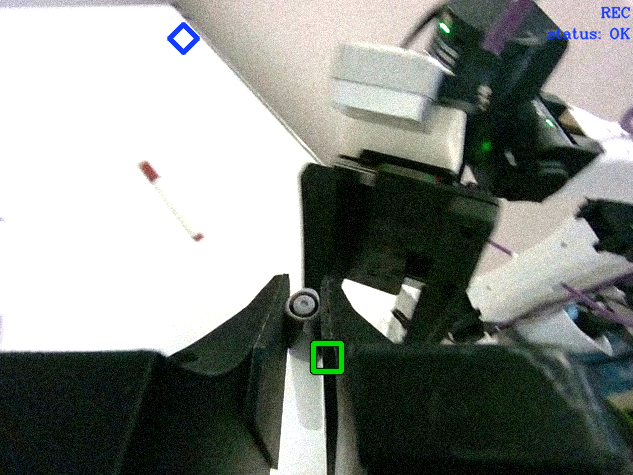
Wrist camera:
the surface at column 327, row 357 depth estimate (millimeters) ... 80
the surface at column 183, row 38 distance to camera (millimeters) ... 705
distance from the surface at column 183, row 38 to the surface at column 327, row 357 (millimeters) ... 779
